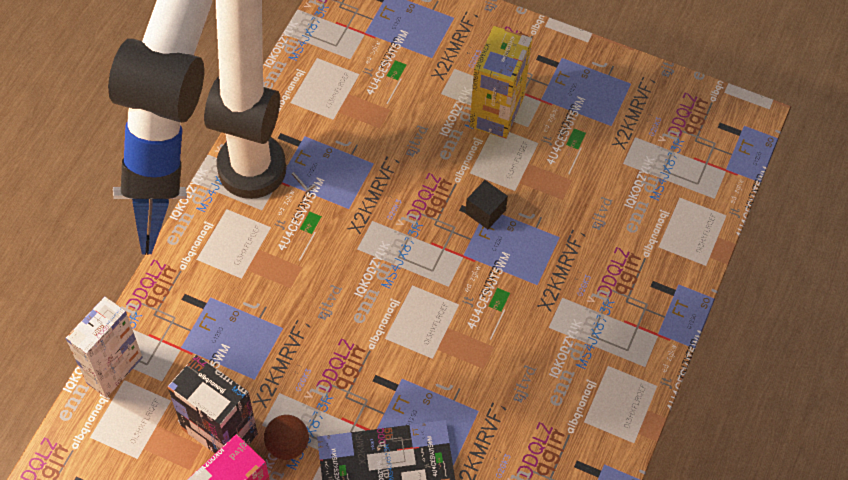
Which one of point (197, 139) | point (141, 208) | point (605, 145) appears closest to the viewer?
point (141, 208)

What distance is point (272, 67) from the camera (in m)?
2.548

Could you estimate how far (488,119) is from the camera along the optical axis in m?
2.455

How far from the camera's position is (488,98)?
7.884ft

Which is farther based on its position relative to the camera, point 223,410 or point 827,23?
point 827,23

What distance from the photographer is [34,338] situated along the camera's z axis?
316.3 centimetres

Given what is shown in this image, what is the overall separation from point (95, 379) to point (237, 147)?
0.425m

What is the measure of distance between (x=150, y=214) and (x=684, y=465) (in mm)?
1486

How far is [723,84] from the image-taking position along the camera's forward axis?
2.548 meters

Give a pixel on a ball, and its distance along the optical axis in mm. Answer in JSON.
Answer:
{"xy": [286, 437], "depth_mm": 2154}

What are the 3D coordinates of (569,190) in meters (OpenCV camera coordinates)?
(0.241, -0.082, 2.440)

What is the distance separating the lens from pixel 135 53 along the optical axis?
1.829m

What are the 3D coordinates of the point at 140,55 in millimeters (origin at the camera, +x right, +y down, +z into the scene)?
(-351, -229, 1828)

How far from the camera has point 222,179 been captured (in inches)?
94.72

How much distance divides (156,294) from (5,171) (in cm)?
118.2

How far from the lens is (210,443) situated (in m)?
2.176
